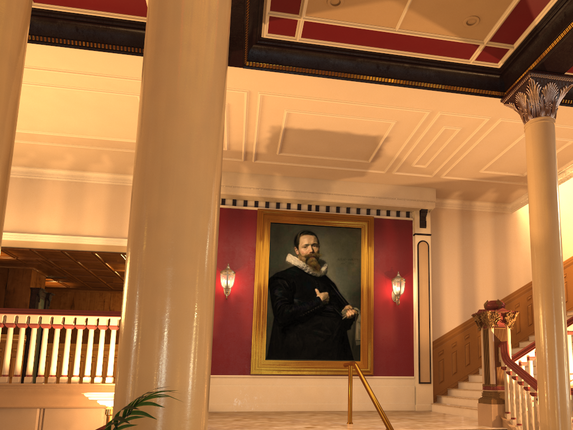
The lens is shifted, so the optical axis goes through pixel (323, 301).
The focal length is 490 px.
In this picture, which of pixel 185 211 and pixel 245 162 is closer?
pixel 185 211

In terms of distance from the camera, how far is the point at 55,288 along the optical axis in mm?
14445

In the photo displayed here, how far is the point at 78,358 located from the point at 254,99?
14.5ft

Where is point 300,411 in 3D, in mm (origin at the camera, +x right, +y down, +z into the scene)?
(-455, 2170, 9599)

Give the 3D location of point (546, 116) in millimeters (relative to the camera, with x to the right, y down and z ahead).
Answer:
(2721, -2291, 6029)

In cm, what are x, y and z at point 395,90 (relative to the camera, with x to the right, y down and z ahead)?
(99, -307, 709)

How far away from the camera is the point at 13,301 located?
11.5m

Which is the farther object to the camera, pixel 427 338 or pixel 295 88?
pixel 427 338

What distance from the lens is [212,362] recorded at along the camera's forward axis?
9.65m

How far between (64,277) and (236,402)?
678cm

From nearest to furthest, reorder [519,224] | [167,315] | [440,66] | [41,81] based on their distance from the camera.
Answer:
[167,315] → [440,66] → [41,81] → [519,224]

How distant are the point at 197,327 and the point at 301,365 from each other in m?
8.15

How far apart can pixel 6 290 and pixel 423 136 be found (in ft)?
32.8

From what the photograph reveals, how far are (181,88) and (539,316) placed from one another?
5041 millimetres

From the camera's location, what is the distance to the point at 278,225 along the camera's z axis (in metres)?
10.3

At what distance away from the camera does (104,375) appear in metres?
14.4

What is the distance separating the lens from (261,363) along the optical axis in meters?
9.76

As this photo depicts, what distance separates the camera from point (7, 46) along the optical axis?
1.92 m

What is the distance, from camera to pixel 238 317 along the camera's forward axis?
987cm

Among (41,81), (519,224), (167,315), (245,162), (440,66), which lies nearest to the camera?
(167,315)

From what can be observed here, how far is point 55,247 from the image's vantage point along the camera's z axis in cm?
1002

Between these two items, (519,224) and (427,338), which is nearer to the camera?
(427,338)

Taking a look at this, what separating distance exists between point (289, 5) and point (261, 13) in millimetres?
327
